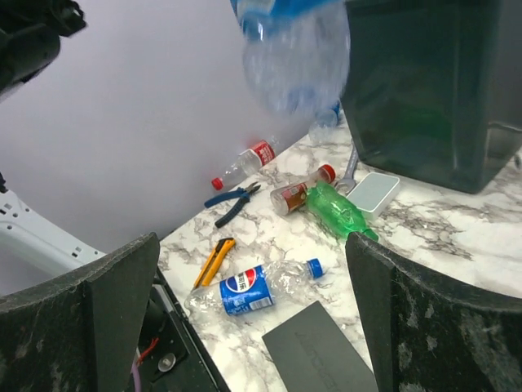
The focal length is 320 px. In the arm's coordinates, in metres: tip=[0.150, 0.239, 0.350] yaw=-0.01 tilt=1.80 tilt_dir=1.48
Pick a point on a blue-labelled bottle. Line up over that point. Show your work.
Blue-labelled bottle: pixel (256, 289)
Where the gripper would land: below the image
Offset right in the image ≈ -0.114 m
Offset up in the image ≈ 0.219 m
Image right, in the arm's axes = (cos(yaw), sin(yaw)) = (cos(-0.01), sin(-0.01)) = (1.000, -0.010)
Image up, in the arm's axes = (-sin(yaw), cos(yaw)) = (0.010, 1.000)
Move = offset right × image right + offset up × image up = -0.114 × (1.000, -0.010) + 0.219 × (0.010, 1.000) = (-0.112, 0.220) m
New position = tip + move = (0.150, 0.239) + (-0.112, 0.220) = (0.038, 0.459) m
Distance to move = √((-0.112)² + 0.220²) = 0.247 m
Lined up to begin with (within 0.02 m)? 0.247 ≥ 0.02, so no
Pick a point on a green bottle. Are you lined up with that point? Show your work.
Green bottle: pixel (336, 211)
Where the gripper would land: below the image
Offset right in the image ≈ 0.040 m
Offset up in the image ≈ 0.336 m
Image right, in the arm's axes = (cos(yaw), sin(yaw)) = (cos(-0.01), sin(-0.01)) = (1.000, -0.010)
Image up, in the arm's axes = (-sin(yaw), cos(yaw)) = (0.010, 1.000)
Move = offset right × image right + offset up × image up = 0.040 × (1.000, -0.010) + 0.336 × (0.010, 1.000) = (0.043, 0.336) m
New position = tip + move = (0.150, 0.239) + (0.043, 0.336) = (0.193, 0.575) m
Distance to move = √(0.043² + 0.336²) = 0.339 m
Lined up (within 0.02 m)? 0.339 ≥ 0.02, so no
